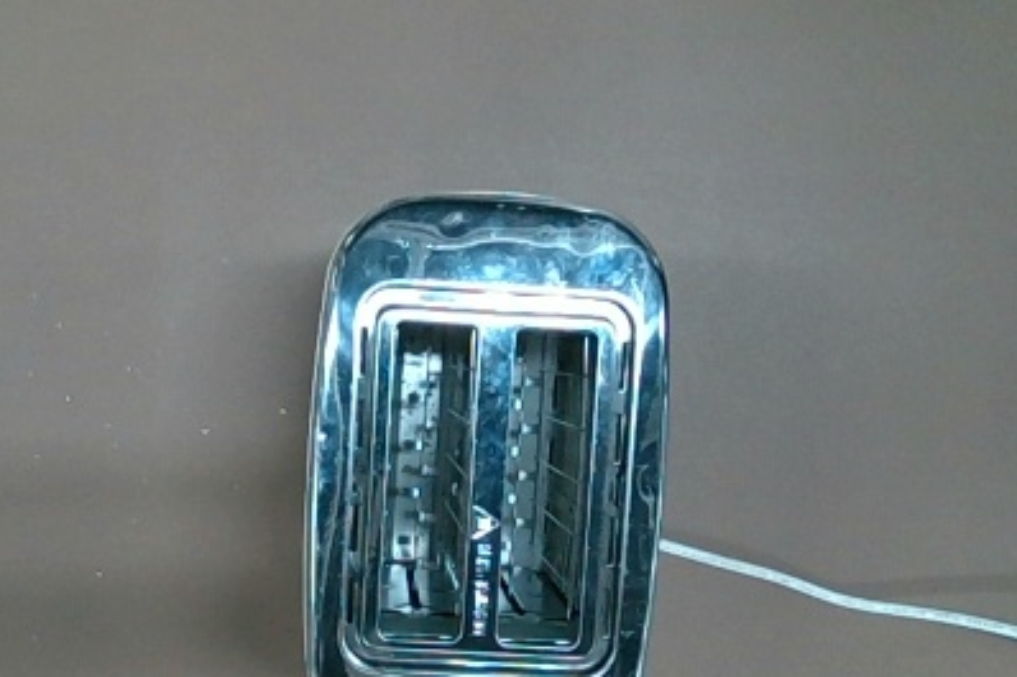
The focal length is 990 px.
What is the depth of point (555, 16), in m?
0.60
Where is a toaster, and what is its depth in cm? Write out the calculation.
Location: (494, 473)
Opposite edges: (310, 469), (660, 487)
Size in the image = √((660 − 310)² + (487 − 469)²) = 350 px
Physical size ≈ 15.4 cm
Distance = focal length × physical size ÷ size in the image = 990 × 15.4 ÷ 350 = 43.6 cm
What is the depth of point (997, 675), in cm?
62.6
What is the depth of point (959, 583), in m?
0.62
